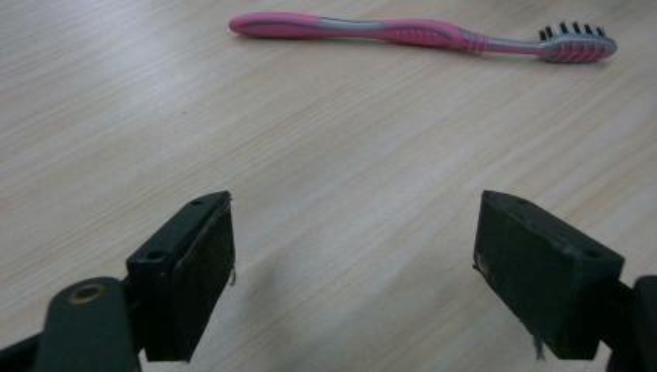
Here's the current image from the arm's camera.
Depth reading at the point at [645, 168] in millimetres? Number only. 126
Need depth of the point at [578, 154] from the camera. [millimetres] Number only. 132
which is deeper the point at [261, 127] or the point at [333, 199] point at [261, 127]
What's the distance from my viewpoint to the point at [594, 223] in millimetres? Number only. 117
